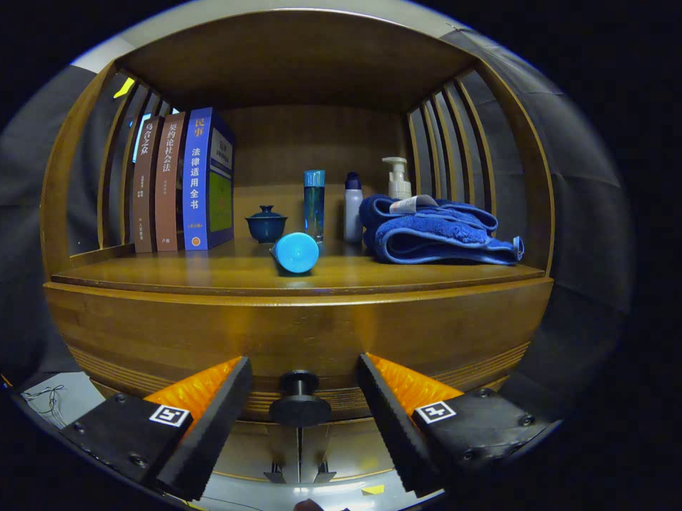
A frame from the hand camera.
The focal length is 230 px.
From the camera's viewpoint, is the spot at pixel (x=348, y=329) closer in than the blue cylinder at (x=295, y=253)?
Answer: yes
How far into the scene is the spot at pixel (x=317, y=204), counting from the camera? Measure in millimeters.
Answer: 388 millimeters
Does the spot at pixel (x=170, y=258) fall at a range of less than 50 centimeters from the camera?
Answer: yes
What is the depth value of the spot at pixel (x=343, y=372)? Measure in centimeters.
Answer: 13.9 centimeters
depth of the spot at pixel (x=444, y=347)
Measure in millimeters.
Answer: 153 millimeters
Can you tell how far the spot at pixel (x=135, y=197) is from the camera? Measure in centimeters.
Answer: 24.0 centimeters
